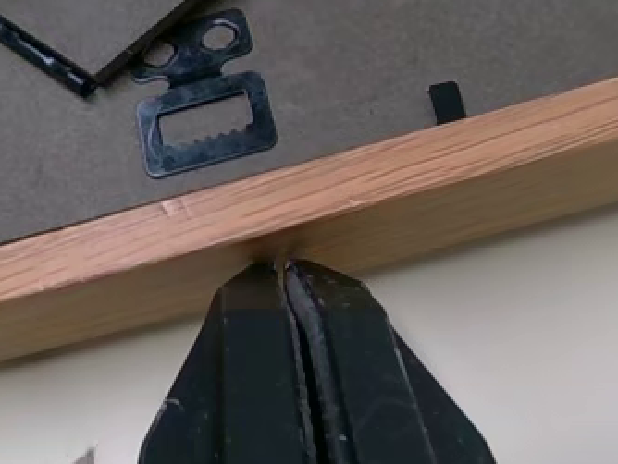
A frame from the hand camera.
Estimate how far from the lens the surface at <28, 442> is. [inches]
approx. 4.5 in
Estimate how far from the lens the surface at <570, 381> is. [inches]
approx. 4.4 in
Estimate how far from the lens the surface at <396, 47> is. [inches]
approx. 4.3 in
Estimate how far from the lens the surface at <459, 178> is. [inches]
approx. 3.9 in
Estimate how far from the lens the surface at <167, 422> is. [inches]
approx. 2.7 in
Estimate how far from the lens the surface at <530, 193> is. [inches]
approx. 4.1 in
